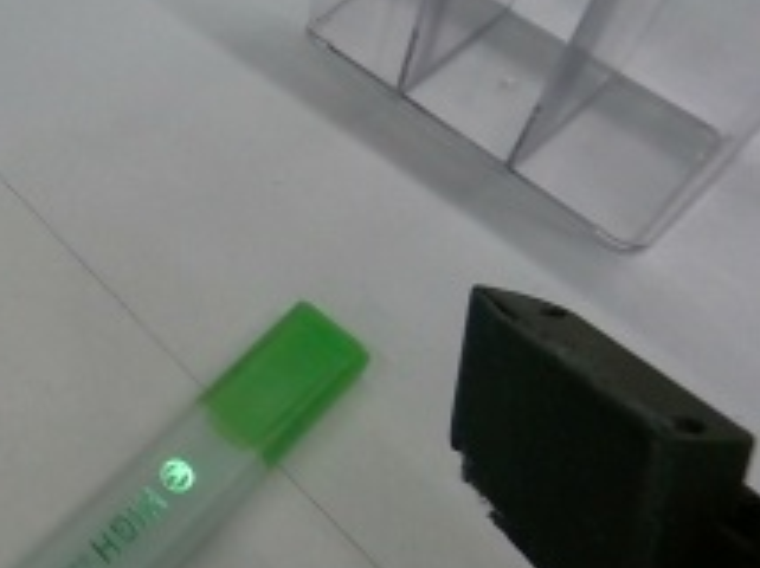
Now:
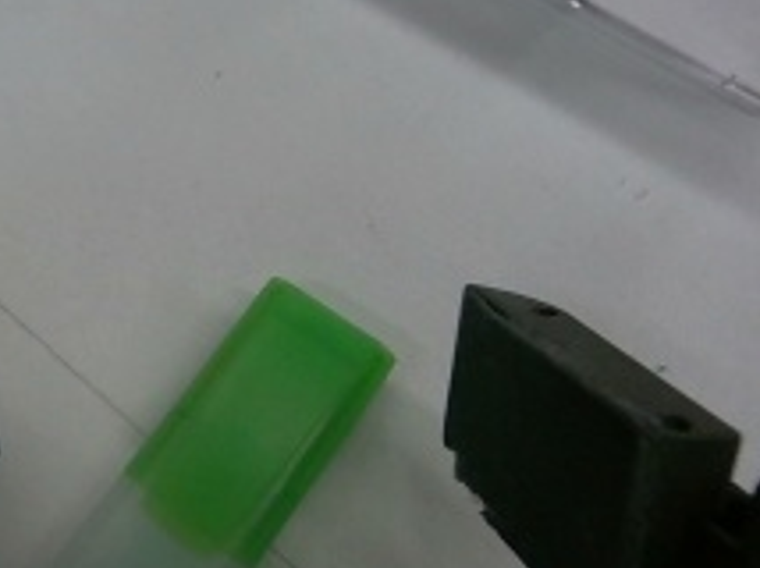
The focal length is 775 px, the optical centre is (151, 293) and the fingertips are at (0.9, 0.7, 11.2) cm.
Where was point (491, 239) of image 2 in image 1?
[441, 307]
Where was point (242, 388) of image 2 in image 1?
[276, 358]
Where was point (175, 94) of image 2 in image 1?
[247, 191]
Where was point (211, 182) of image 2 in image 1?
[265, 247]
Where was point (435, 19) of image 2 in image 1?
[418, 169]
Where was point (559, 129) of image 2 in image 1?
[490, 244]
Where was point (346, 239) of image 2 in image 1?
[348, 292]
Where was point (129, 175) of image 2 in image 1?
[212, 236]
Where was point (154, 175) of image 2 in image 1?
[228, 238]
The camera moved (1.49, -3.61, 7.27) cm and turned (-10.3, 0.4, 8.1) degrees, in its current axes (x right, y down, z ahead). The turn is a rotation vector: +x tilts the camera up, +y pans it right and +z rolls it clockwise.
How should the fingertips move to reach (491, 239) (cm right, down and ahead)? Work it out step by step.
In image 1: (441, 307)
Lens distortion: small
Corrected for the turn = (441, 307) rotated by (10.3, -0.4, -8.1) degrees = (429, 126)
Shift in y = 126 − 239 = -113 px
Pixels from centre = 126 − 293 = -167 px
Depth = (focal length × move down − pixels from centre × move ahead) / shift = (775 × (-3.61) − (-167) × 7.27) / (-113) = (-2797.75 − (-1214.09)) / (-113) = -1583.66 / (-113) = 14.0 cm
Right of the camera = (x − centre x) × depth / focal length = (491 − 151) × 14.0 / 775 = 6.1 cm
Down from the camera = (y − centre y) × depth / focal length = (239 − 293) × 14.0 / 775 = -1.0 cm
Offset = (right, down, depth) − fingertips = (6.1, -1.0, 14.0) − (0.9, 0.7, 11.2) = (5.2, -1.7, 2.8) cm
Is that point where the fingertips would close? no
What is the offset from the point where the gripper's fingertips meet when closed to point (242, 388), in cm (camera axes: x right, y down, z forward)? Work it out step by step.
In image 1: (276, 358)
Lens distortion: small
Corrected for the turn = (276, 358) rotated by (10.3, -0.4, -8.1) degrees = (269, 201)
Shift in y = 201 − 388 = -187 px
Pixels from centre = 201 − 293 = -92 px
Depth = (focal length × move down − pixels from centre × move ahead) / shift = (775 × (-3.61) − (-92) × 7.27) / (-187) = (-2797.75 − (-668.84)) / (-187) = -2128.91 / (-187) = 11.4 cm
Right of the camera = (x − centre x) × depth / focal length = (242 − 151) × 11.4 / 775 = 1.3 cm
Down from the camera = (y − centre y) × depth / focal length = (388 − 293) × 11.4 / 775 = 1.4 cm
Offset = (right, down, depth) − fingertips = (1.3, 1.4, 11.4) − (0.9, 0.7, 11.2) = (0.4, 0.7, 0.2) cm
Is that point where the fingertips would close? yes
